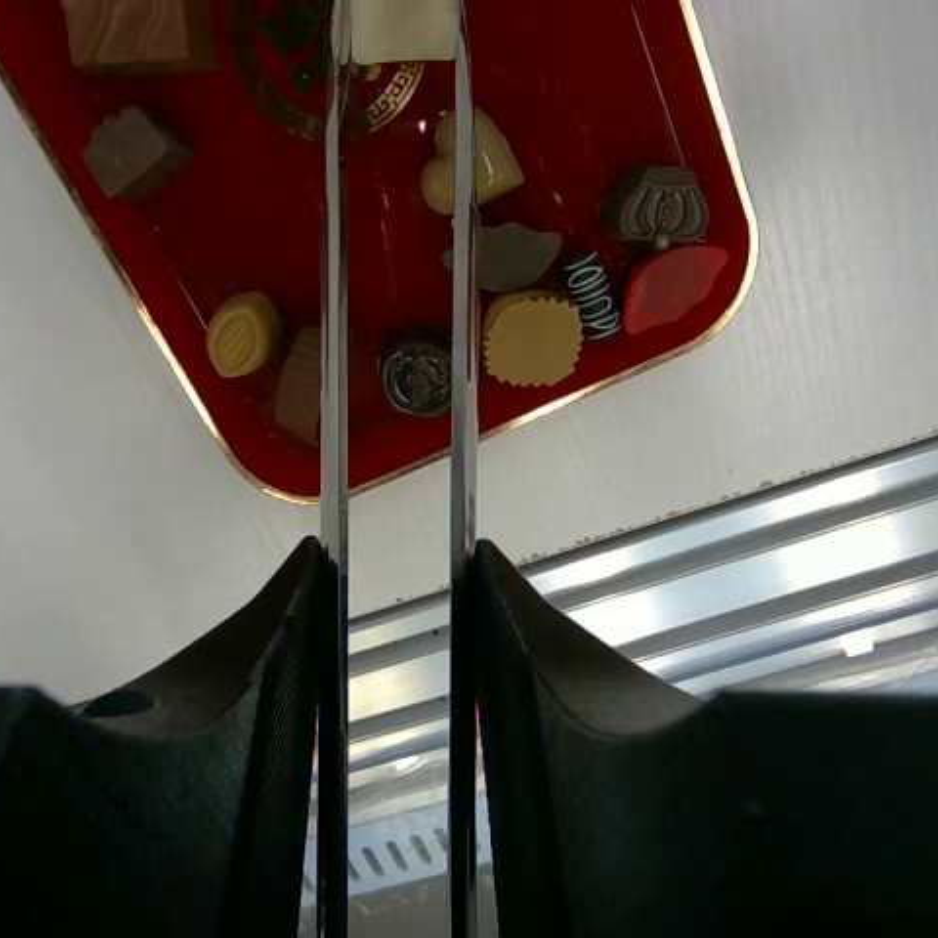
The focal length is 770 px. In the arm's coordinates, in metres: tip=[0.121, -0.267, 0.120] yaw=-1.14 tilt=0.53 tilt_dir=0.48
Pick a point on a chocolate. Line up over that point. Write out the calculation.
Chocolate: at (131, 155)
Spot straight below the gripper: (408, 427)
Gap right in the image ≈ -0.074 m
Gap up in the image ≈ 0.079 m
Image right, in the arm's axes = (cos(yaw), sin(yaw)) = (cos(-1.14), sin(-1.14)) = (0.418, -0.909)
Image up, in the arm's axes = (-sin(yaw), cos(yaw)) = (0.909, 0.418)
Move = gap right × image right + gap up × image up = -0.074 × (0.418, -0.909) + 0.079 × (0.909, 0.418) = (0.041, 0.100) m
New position = tip + move = (0.121, -0.267) + (0.041, 0.100) = (0.162, -0.167) m
Length of the move = √(0.041² + 0.100²) = 0.108 m
Lined up to begin with (within 0.02 m)? 0.108 ≥ 0.02, so no
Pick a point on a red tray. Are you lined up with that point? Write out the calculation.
Red tray: at (596, 88)
Spot straight below the gripper: (408, 427)
Gap right in the image ≈ 0.052 m
Gap up in the image ≈ 0.097 m
Image right, in the arm's axes = (cos(yaw), sin(yaw)) = (cos(-1.14), sin(-1.14)) = (0.418, -0.909)
Image up, in the arm's axes = (-sin(yaw), cos(yaw)) = (0.909, 0.418)
Move = gap right × image right + gap up × image up = 0.052 × (0.418, -0.909) + 0.097 × (0.909, 0.418) = (0.110, -0.007) m
New position = tip + move = (0.121, -0.267) + (0.110, -0.007) = (0.231, -0.274) m
Length of the move = √(0.110² + (-0.007)²) = 0.110 m
Lined up (within 0.02 m)? 0.110 ≥ 0.02, so no
